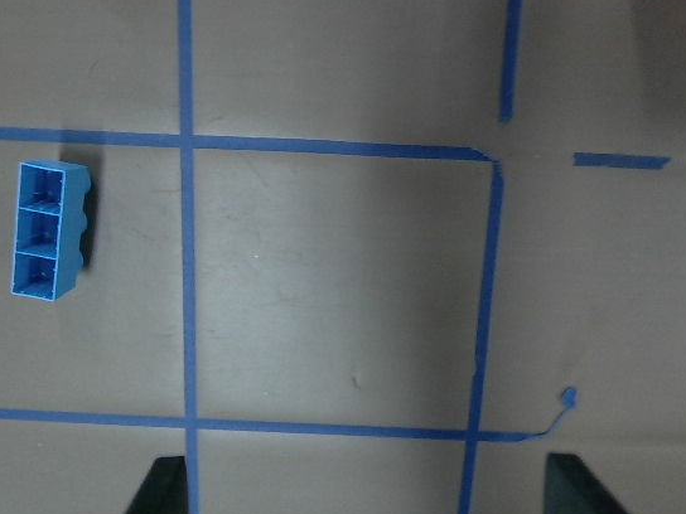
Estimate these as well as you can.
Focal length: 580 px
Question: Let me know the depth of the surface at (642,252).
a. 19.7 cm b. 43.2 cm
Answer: b. 43.2 cm

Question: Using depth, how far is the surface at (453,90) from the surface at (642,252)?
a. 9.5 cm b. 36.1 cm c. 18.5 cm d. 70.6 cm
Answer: c. 18.5 cm

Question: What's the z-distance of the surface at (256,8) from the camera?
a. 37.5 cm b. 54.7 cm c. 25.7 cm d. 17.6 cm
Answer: a. 37.5 cm

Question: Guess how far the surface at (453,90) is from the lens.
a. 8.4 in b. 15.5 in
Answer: b. 15.5 in

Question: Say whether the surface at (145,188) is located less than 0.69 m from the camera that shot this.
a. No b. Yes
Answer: b. Yes

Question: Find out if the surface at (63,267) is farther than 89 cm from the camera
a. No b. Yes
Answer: a. No

